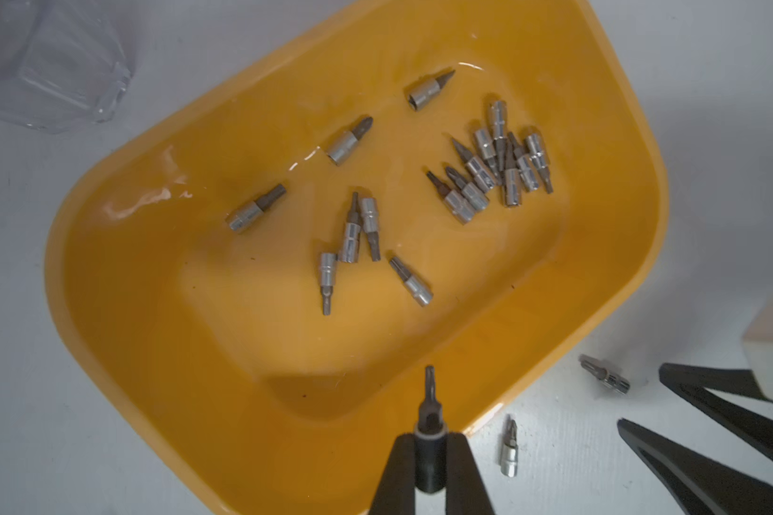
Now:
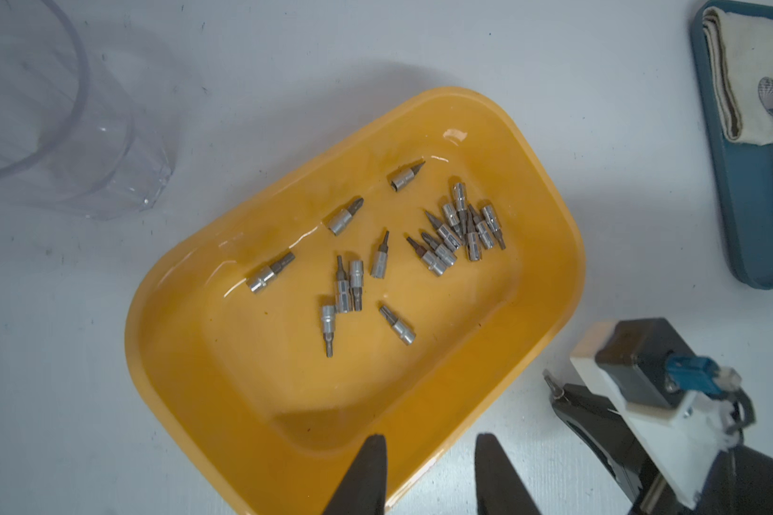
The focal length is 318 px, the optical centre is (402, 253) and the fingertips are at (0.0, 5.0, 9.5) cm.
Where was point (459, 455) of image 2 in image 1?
[481, 437]
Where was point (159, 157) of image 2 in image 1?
[109, 50]
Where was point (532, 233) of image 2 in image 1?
[590, 173]
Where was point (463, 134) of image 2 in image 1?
[507, 29]
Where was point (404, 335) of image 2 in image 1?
[418, 294]
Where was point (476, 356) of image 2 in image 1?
[508, 327]
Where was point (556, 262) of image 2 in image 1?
[622, 211]
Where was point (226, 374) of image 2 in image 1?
[205, 327]
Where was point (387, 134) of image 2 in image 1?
[404, 17]
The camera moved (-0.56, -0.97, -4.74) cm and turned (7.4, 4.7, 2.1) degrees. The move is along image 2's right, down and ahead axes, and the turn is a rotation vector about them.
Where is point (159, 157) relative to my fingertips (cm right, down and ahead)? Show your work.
Match in image 1: (109, 50)
Lens distortion: small
Corrected for the turn = (109, 50) rotated by (-7.4, -4.7, -2.1) degrees = (74, 101)
Parallax in x = 74 - 159 = -85 px
Pixels from centre = 74 - 402 = -328 px
Depth = (focal length * move right - pixels from centre * move ahead) / parallax = (318 * (-0.56) - (-328) * (-4.74)) / (-85) = (-178.08 - 1554.72) / (-85) = -1732.8 / (-85) = 20.4 cm
Right of the camera: about -15.7 cm
Down from the camera: about -5.8 cm
From the fingertips = (right, down, depth) - fingertips = (-15.7, -5.8, 20.4) - (0.0, 5.0, 9.5) = (-15.7, -10.8, 10.9) cm
Is that point where the fingertips would close? no
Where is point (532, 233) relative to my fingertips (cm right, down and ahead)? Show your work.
Match in image 1: (590, 173)
Lens distortion: small, but non-square pixels can throw off triangulation
Estimated depth: about 24.6 cm
Right of the camera: about 10.0 cm
Down from the camera: about -1.4 cm
From the fingertips = (right, down, depth) - fingertips = (10.0, -1.4, 24.6) - (0.0, 5.0, 9.5) = (10.0, -6.4, 15.1) cm
Is that point where the fingertips would close? no
